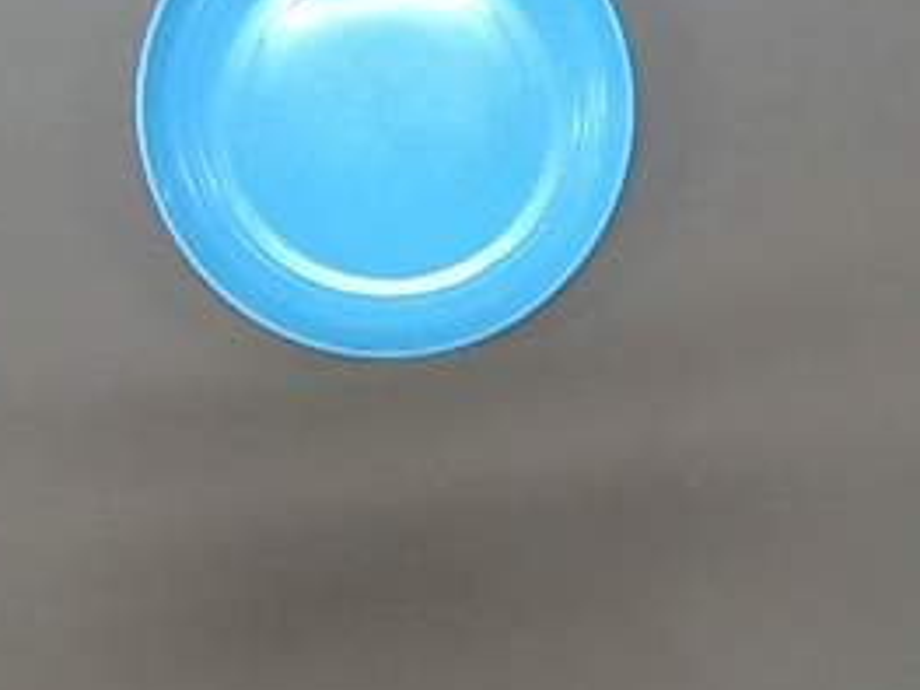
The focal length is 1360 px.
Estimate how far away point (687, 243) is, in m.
0.570
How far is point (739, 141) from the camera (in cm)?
56.3
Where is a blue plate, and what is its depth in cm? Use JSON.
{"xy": [390, 113], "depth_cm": 55.5}
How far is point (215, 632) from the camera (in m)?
0.600
